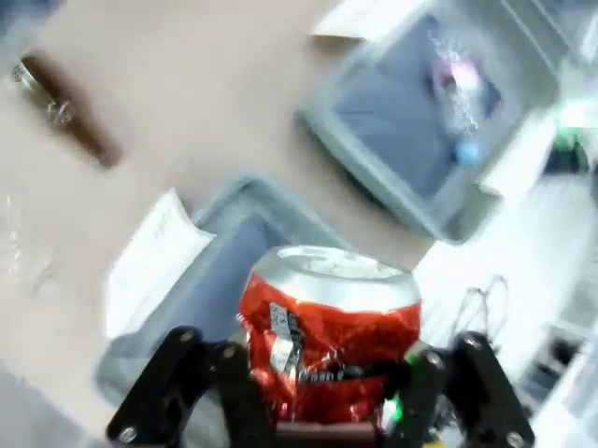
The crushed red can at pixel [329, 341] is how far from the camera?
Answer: The camera is 0.099 metres from the crushed red can at pixel [329, 341].
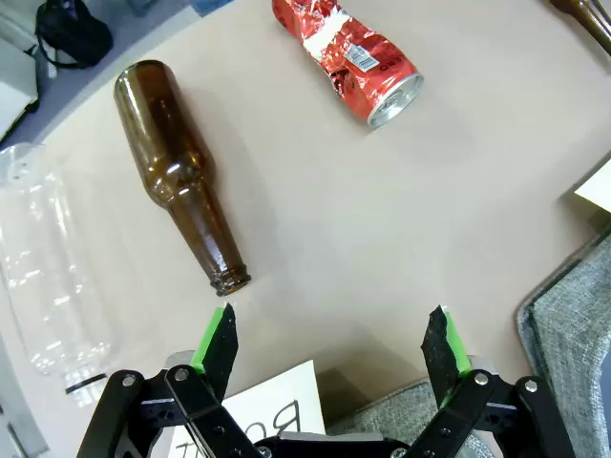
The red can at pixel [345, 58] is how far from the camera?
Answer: The camera is 0.211 metres from the red can at pixel [345, 58].
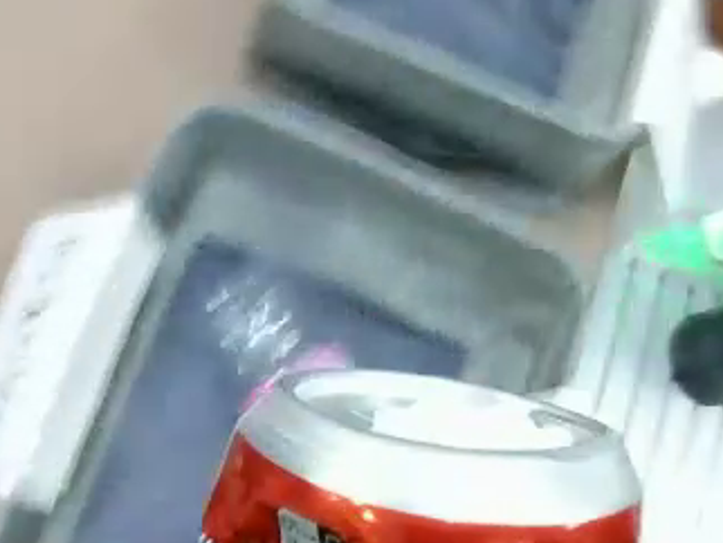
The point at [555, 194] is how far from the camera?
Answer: The camera is 0.456 metres from the point at [555, 194].
